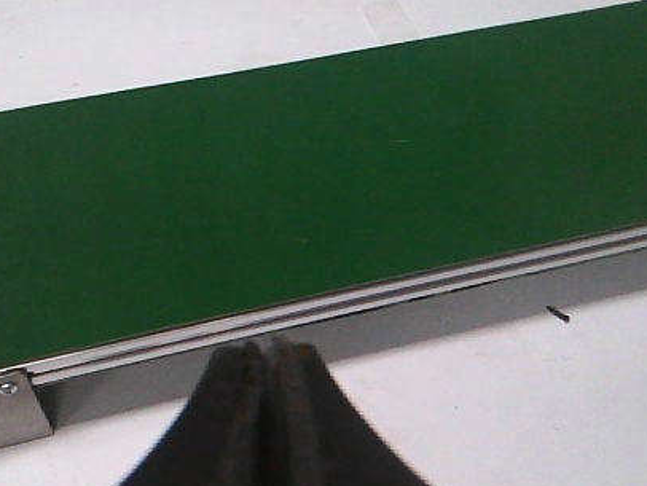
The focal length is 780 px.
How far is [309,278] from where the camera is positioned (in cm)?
35.7

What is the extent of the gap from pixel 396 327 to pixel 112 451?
0.525 feet

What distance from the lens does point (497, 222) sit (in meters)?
0.38

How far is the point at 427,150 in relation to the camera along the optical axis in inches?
16.04

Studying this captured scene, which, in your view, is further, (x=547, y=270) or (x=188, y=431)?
(x=547, y=270)

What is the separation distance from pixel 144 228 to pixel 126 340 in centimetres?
5.8

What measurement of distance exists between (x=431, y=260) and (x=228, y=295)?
9.5cm

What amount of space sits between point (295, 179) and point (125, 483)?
0.32 metres

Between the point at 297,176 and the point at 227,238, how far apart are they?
0.05m

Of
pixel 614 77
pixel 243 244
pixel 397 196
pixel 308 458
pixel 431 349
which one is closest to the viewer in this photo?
pixel 308 458

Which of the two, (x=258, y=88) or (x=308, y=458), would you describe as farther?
(x=258, y=88)

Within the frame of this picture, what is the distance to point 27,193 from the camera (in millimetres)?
371

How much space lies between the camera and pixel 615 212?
0.39 metres

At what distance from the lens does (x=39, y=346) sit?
326 millimetres

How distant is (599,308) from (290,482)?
394 mm

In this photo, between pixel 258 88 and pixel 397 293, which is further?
pixel 258 88

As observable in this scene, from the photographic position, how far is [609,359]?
1.402ft

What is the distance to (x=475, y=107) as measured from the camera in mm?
428

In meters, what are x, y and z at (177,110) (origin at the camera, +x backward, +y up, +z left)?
(-0.410, 0.070, 0.078)

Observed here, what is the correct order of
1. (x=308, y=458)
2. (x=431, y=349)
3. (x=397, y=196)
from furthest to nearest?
(x=431, y=349) > (x=397, y=196) > (x=308, y=458)

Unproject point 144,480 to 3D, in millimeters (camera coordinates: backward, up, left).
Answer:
(-78, -24, 18)

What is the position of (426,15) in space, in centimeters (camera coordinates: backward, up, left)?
(-57.9, 16.8, -7.5)

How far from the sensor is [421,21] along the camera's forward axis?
57.5cm
